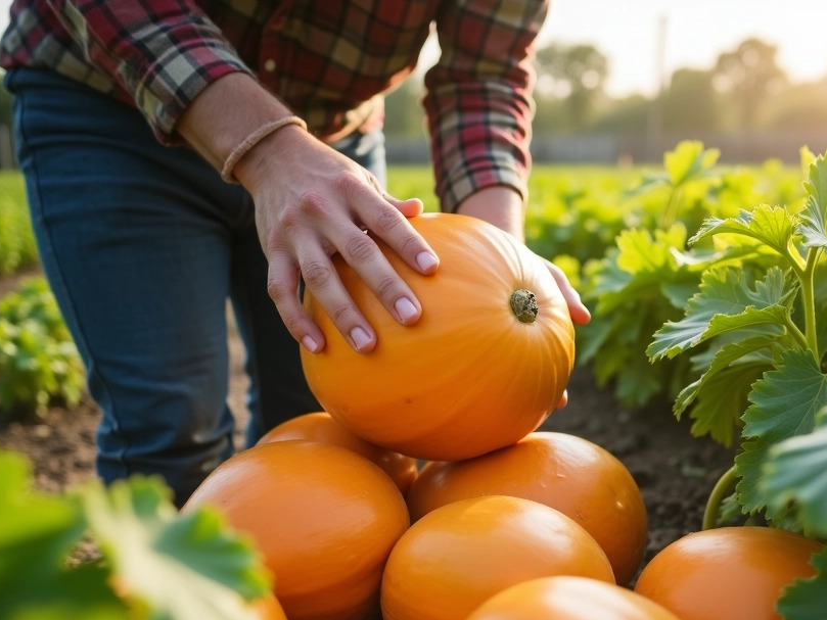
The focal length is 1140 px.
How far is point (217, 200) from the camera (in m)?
1.703
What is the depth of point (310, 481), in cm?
112.5
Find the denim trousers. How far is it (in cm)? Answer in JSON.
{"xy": [155, 281], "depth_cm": 163.6}
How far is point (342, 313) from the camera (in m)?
1.172
